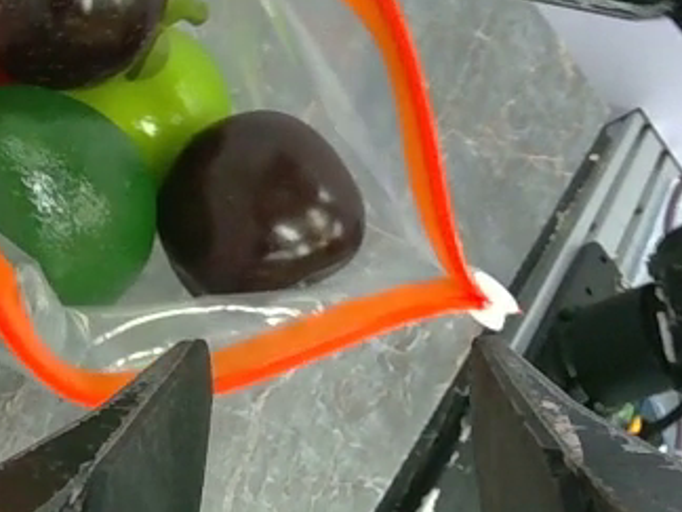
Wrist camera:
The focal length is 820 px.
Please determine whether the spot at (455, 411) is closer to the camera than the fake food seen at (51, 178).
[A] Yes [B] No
[B] No
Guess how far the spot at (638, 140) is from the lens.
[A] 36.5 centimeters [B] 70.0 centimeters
[B] 70.0 centimeters
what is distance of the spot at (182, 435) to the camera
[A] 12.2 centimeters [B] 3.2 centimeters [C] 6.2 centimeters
[A] 12.2 centimeters
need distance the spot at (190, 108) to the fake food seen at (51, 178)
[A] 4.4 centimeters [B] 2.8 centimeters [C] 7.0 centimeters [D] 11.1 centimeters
[C] 7.0 centimeters
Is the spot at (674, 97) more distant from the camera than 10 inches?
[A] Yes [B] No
[A] Yes
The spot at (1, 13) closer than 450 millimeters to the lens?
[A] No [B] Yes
[B] Yes
